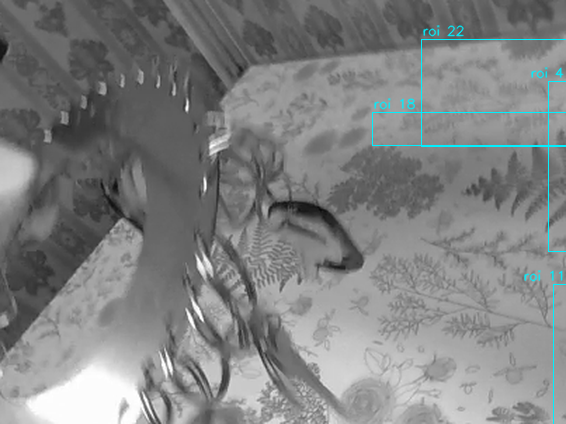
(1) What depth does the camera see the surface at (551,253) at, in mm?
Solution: 371mm
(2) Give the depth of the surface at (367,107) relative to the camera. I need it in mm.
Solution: 620mm
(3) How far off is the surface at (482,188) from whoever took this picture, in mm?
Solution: 446mm
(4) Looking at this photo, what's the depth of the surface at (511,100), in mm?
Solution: 499mm
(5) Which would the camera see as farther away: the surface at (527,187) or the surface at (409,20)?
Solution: The surface at (409,20)
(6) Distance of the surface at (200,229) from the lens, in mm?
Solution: 129mm
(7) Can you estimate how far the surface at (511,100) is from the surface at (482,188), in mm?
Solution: 106mm
